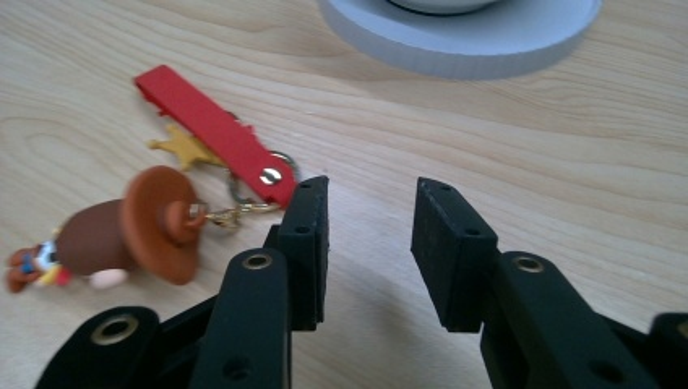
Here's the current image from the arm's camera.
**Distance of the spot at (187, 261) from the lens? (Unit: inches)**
5.0 inches

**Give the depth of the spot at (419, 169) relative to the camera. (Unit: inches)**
6.1 inches

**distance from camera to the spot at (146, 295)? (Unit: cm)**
12.8 centimetres

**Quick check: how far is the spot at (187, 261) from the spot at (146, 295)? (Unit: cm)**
2.0 centimetres

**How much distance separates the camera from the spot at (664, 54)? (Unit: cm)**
19.5 centimetres

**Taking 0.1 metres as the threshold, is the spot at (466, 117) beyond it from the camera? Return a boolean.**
true

